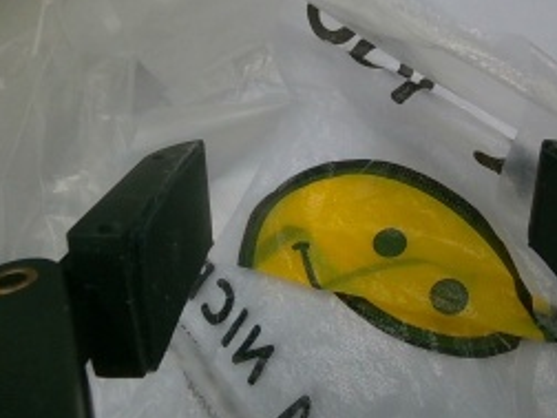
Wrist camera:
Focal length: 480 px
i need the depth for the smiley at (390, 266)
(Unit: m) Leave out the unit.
0.166
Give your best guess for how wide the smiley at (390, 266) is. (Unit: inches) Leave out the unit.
2.1
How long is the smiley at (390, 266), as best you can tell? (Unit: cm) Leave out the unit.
10.1
